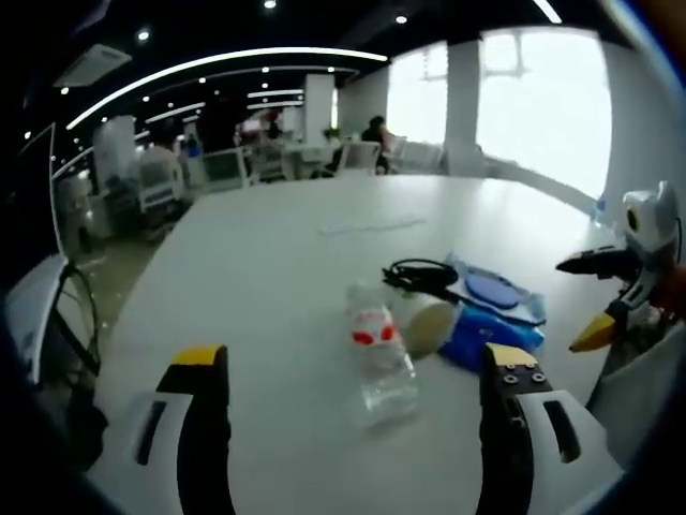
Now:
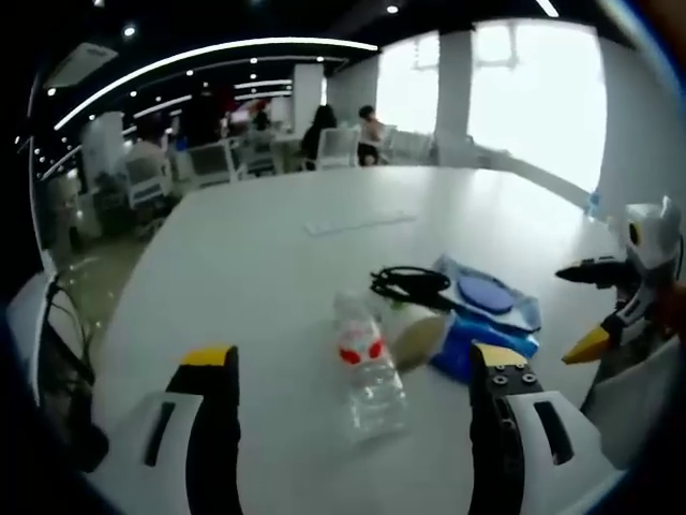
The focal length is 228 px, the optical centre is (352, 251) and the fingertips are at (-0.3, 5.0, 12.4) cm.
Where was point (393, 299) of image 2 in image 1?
[404, 289]
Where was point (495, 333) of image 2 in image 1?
[502, 323]
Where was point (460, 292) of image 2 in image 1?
[467, 288]
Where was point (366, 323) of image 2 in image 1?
[378, 309]
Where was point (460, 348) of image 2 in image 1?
[468, 339]
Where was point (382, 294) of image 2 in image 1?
[393, 285]
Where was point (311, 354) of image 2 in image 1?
[322, 342]
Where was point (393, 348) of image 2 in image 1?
[405, 332]
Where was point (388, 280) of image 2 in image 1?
[399, 274]
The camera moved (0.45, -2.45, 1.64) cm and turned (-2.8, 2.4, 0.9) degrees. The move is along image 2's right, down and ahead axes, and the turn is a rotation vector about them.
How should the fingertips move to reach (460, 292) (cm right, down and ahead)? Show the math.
Same point in image 1: (467, 288)
Lens distortion: small
Corrected for the turn = (467, 288) rotated by (2.8, -2.4, -0.9) degrees = (455, 274)
Disparity in y = 274 - 292 = -18 px
Pixels from centre = 274 - 251 = 23 px
Depth = (focal length * move down - pixels from centre * move ahead) / disparity = (228 * (-2.45) - 23 * 1.64) / (-18) = (-558.6 - 37.72) / (-18) = -596.32 / (-18) = 33.1 cm
Right of the camera: about 17.2 cm
Down from the camera: about 6.5 cm
Offset = (right, down, depth) - fingertips = (17.2, 6.5, 33.1) - (-0.3, 5.0, 12.4) = (17.5, 1.5, 20.7) cm
Between the fingers? no
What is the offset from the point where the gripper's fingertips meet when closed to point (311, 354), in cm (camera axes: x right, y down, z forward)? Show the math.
Same point in image 1: (322, 342)
Lens distortion: too large to triangulate
Depth: about 24.9 cm
Right of the camera: about -4.9 cm
Down from the camera: about 12.3 cm
Offset = (right, down, depth) - fingertips = (-4.9, 12.3, 24.9) - (-0.3, 5.0, 12.4) = (-4.6, 7.3, 12.5) cm
Between the fingers? no
